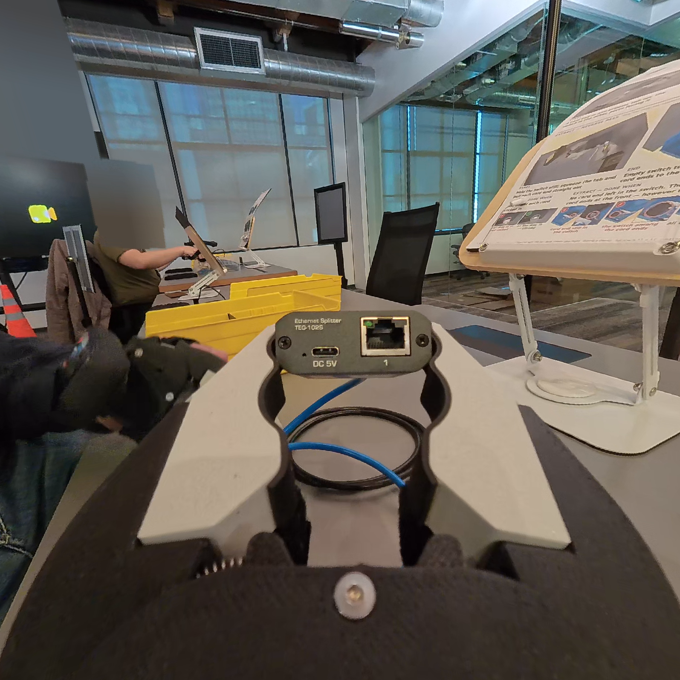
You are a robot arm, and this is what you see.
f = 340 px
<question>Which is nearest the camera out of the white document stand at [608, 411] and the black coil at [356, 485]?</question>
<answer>black coil</answer>
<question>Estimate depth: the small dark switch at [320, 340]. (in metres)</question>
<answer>0.1</answer>
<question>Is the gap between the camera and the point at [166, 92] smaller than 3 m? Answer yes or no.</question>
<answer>no</answer>
